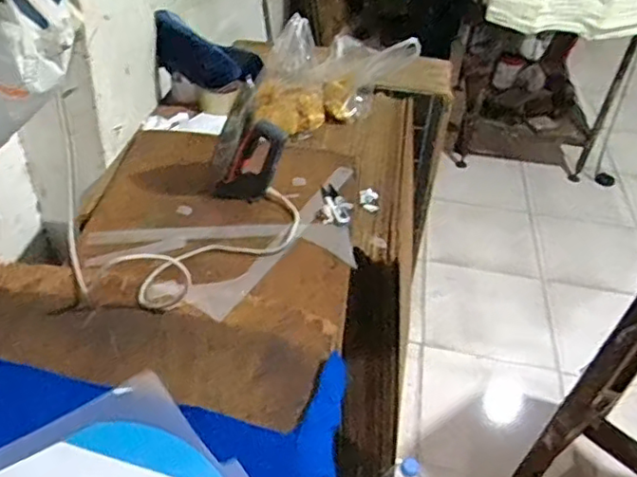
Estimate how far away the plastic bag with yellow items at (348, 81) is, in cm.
132.6
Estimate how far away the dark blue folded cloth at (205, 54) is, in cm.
136.1
